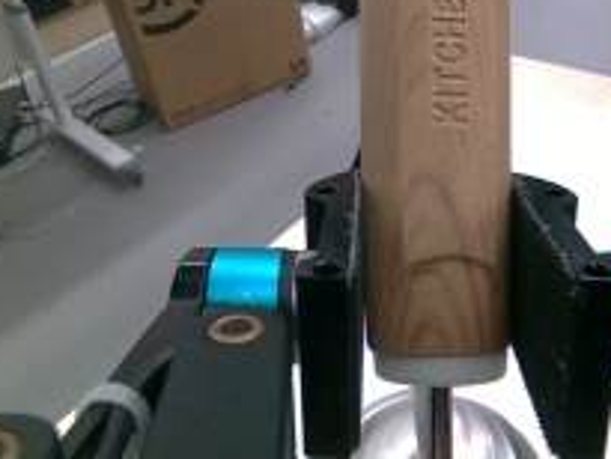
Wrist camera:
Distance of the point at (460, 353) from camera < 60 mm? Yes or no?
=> No.
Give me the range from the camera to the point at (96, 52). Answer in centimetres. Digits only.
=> 259.6
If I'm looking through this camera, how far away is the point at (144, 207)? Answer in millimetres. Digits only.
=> 1761
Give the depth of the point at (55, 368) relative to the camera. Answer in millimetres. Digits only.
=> 1381
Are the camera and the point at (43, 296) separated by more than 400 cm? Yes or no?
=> No.
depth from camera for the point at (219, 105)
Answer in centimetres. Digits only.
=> 211.2
